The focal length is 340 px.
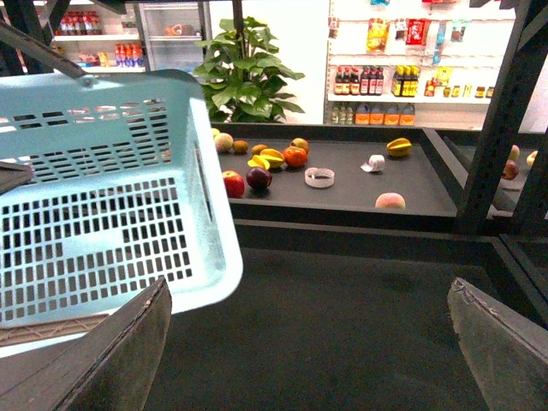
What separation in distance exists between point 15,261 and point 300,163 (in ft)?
3.223

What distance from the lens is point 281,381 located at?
0.542m

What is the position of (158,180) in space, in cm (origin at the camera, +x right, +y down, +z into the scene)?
(-17.4, -4.4, 51.3)

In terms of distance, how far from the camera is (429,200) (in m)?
1.041

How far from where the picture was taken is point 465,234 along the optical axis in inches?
30.85

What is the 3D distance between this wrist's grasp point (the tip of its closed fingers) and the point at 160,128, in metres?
0.402

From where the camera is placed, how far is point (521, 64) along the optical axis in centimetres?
59.0

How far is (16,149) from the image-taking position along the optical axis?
1.332ft

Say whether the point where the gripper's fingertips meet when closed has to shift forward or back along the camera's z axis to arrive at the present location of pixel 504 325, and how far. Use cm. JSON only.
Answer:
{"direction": "back", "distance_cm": 2.4}

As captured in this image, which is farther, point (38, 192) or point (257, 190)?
point (257, 190)

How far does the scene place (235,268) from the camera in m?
0.319

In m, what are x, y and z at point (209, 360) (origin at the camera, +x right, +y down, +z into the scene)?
(-0.111, 0.257, 0.576)

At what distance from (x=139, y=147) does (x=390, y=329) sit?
1.723 ft

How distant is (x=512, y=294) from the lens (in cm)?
63.8

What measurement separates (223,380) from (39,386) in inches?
21.42

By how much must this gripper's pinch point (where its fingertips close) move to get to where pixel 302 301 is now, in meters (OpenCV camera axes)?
(0.049, 0.163, 0.584)

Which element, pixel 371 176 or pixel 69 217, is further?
pixel 371 176

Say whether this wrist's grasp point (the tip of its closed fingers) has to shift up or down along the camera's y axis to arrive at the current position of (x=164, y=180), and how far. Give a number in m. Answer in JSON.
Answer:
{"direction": "up", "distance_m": 0.067}

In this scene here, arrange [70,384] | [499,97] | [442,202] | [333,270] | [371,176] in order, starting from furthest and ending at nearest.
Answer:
[371,176] → [442,202] → [333,270] → [499,97] → [70,384]

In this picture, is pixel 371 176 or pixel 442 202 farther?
pixel 371 176

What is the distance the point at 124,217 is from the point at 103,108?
0.570 ft

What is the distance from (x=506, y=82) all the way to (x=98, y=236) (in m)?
0.734

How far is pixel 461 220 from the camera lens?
2.534ft

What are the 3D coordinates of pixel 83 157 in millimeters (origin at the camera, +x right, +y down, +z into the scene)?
(-257, -70, 456)

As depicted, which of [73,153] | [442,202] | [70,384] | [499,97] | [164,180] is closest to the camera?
[70,384]

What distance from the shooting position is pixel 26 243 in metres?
0.474

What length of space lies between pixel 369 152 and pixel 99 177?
1.127m
